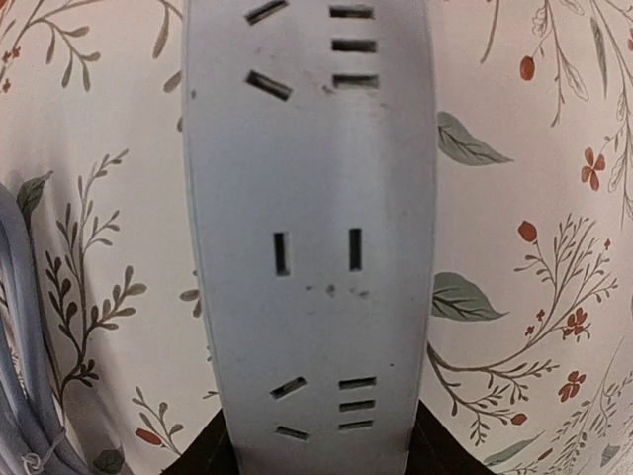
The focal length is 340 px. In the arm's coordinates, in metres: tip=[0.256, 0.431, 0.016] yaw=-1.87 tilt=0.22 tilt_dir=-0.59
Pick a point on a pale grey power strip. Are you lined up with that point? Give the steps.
Pale grey power strip: pixel (309, 118)
Where the gripper would land: (322, 409)
Gap right in the picture ≈ -0.001 m
Gap up in the picture ≈ 0.079 m
Picture right, in the arm's axes = (cos(yaw), sin(yaw)) = (cos(-1.87), sin(-1.87)) = (-0.295, -0.956)
Picture up, in the arm's axes = (-sin(yaw), cos(yaw)) = (0.956, -0.295)
Move = gap right × picture right + gap up × picture up = -0.001 × (-0.295, -0.956) + 0.079 × (0.956, -0.295) = (0.076, -0.022) m
Goal = tip + move = (0.256, 0.431) + (0.076, -0.022) = (0.332, 0.409) m
Distance to move = √(0.076² + (-0.022)²) = 0.079 m
Lined up (within 0.02 m)? 0.079 ≥ 0.02, so no
